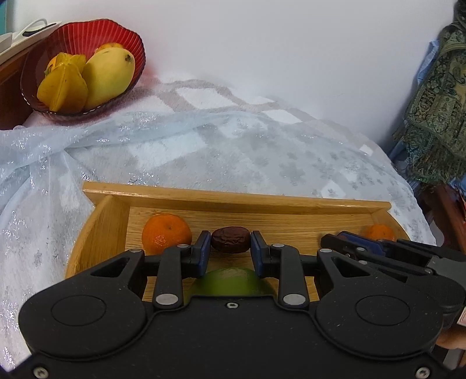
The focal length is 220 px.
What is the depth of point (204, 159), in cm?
25.4
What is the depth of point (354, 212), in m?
0.249
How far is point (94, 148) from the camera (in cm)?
20.8
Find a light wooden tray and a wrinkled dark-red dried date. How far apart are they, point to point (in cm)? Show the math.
Light wooden tray: at (233, 200), depth ≈ 19.4 cm
Wrinkled dark-red dried date: at (230, 239), depth ≈ 14.8 cm
Difference across the image ≈ 2.4 cm
Depth difference = 19.4 - 14.8 = 4.6 cm
Distance = √(difference across the image² + depth difference²) = √(2.4² + 4.6²) = 5.2 cm
